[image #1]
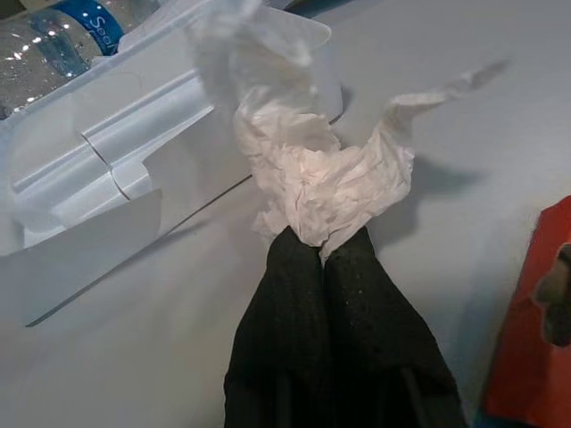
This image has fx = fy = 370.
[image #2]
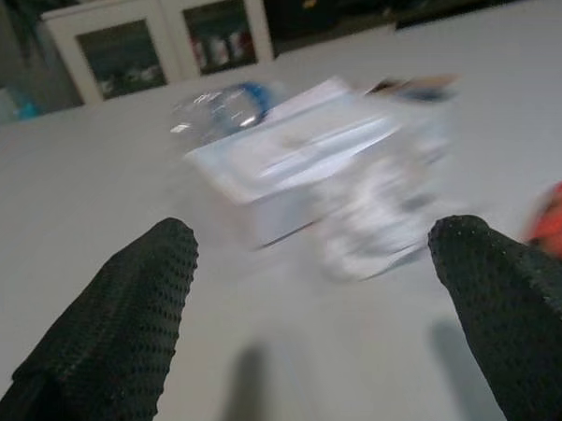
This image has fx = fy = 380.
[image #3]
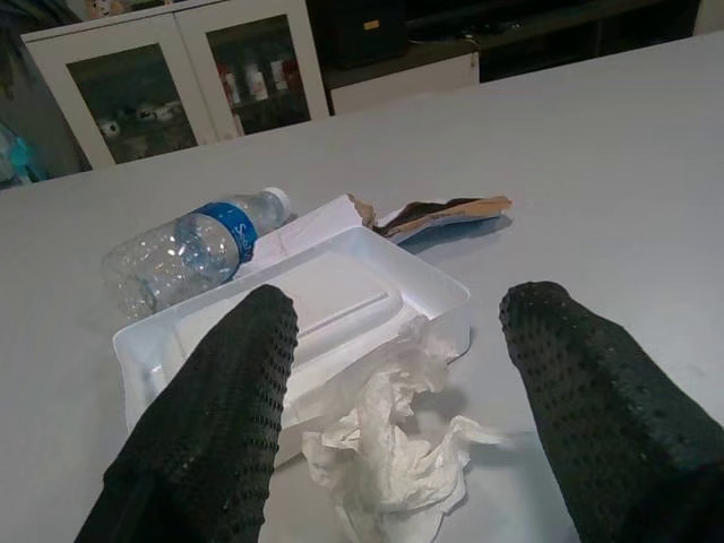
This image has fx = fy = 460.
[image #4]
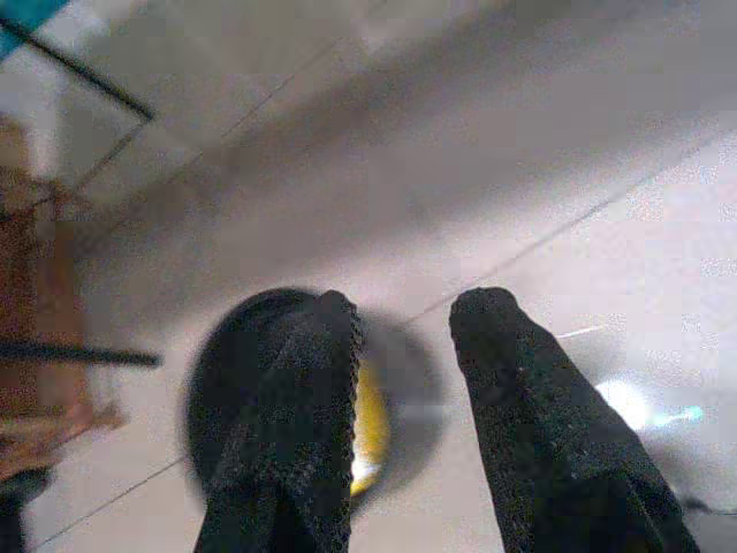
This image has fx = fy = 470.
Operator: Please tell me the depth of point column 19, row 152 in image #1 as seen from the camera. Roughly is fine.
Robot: Roughly 157 millimetres
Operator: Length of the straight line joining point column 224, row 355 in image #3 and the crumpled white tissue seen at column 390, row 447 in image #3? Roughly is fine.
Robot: Roughly 116 millimetres
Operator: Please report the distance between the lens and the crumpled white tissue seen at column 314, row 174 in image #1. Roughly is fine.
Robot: Roughly 94 millimetres
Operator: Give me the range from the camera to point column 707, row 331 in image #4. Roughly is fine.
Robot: Roughly 540 millimetres
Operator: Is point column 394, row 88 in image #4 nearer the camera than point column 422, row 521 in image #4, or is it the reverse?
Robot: Point column 422, row 521 in image #4
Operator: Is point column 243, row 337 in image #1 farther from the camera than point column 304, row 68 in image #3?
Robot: No
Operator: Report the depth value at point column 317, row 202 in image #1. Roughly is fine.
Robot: Roughly 85 millimetres
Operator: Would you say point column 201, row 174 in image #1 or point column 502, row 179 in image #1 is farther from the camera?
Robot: Point column 201, row 174 in image #1
